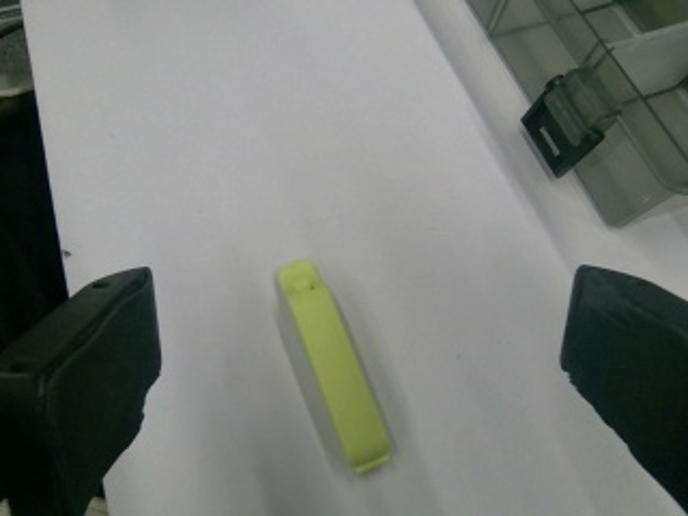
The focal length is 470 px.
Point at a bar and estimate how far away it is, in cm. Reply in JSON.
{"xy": [336, 364], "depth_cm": 14.2}
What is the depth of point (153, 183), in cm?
17.1
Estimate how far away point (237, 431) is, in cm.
14.3
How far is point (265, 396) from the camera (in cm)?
14.6
